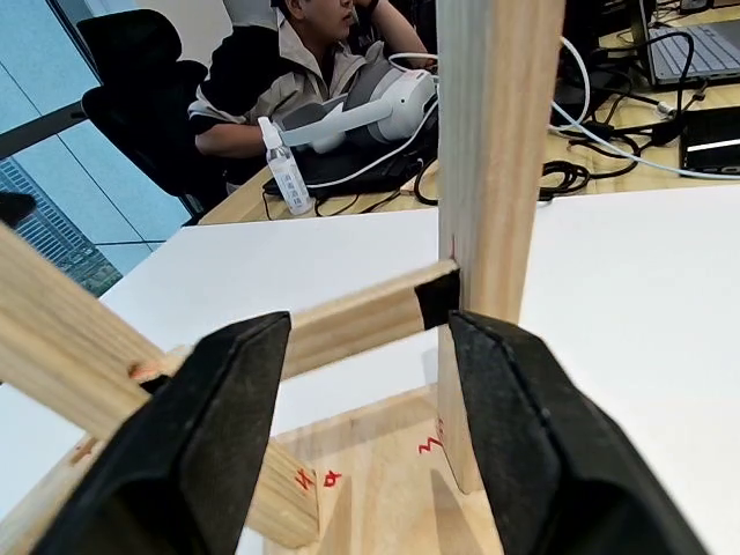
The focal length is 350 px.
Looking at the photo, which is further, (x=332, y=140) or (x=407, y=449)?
(x=332, y=140)

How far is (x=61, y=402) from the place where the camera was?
10.7cm

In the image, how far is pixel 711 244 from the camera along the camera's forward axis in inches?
10.92

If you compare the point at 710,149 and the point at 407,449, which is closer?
the point at 407,449

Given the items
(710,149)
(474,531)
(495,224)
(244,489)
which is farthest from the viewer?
(710,149)

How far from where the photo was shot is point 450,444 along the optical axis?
0.18m

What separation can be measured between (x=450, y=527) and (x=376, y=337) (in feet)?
0.35

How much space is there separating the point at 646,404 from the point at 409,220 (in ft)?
0.98

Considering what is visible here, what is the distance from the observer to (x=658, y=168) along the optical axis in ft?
1.23

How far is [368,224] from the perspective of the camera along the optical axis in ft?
1.50

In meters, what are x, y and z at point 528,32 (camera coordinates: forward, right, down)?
(0.081, 0.037, -0.061)

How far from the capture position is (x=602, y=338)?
0.810 ft

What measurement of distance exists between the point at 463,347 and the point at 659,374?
205mm

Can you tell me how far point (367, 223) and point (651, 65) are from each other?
0.50 metres

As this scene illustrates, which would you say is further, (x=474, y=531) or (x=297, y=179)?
(x=297, y=179)

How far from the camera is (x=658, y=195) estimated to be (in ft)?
1.10

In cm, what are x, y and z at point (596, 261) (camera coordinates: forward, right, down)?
(29.9, 19.2, -3.1)

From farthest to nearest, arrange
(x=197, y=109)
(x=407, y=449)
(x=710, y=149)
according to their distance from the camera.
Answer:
(x=197, y=109), (x=710, y=149), (x=407, y=449)

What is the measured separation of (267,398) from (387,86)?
57.7 centimetres

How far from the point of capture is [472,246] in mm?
111

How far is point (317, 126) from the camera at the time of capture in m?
0.58

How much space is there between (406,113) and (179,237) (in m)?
0.43

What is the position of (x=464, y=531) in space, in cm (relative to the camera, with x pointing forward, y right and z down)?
(16.8, 4.5, 11.1)
